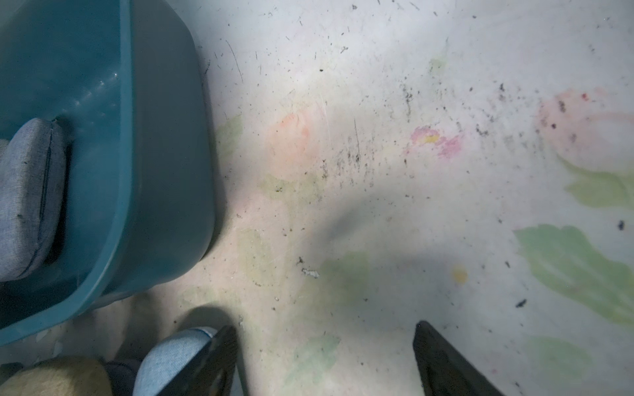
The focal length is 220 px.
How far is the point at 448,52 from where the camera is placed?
0.133 meters

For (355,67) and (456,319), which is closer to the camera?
(456,319)

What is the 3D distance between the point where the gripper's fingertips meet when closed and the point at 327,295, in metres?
0.038

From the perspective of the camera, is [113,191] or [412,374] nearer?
[412,374]

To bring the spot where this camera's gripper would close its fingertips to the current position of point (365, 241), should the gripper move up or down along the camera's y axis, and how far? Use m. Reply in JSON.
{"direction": "up", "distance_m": 0.030}

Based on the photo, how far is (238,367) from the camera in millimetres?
144

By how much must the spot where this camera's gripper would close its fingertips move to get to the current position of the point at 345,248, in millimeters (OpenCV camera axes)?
(16, -25, 38)

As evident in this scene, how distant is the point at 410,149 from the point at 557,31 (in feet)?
0.296

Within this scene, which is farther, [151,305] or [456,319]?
[151,305]

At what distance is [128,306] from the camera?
0.617 feet

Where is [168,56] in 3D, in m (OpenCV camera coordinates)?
(-0.097, -0.088, 0.143)

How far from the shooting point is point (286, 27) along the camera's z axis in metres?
0.180

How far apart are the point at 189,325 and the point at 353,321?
0.122 meters

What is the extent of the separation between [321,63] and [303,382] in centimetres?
19.5

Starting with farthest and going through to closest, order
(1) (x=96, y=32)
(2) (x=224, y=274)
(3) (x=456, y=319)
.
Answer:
1. (1) (x=96, y=32)
2. (2) (x=224, y=274)
3. (3) (x=456, y=319)

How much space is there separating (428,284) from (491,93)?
10.3 centimetres

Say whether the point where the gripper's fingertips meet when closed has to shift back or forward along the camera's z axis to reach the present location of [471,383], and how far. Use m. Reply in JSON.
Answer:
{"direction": "back", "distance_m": 0.033}

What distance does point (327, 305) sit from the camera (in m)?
0.132

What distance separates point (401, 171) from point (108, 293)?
16.2 cm

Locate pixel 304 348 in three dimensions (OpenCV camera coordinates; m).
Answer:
(-0.008, 0.080, 0.132)

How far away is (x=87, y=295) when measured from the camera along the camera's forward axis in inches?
3.68

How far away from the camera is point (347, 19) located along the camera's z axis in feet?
0.528

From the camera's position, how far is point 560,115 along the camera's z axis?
10.9 cm

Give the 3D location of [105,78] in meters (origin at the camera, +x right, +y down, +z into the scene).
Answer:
(-0.230, -0.126, 0.239)

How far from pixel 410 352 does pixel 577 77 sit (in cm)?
15.2

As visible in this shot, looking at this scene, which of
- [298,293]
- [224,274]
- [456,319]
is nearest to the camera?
[456,319]

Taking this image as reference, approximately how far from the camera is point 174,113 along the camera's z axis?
0.135 m
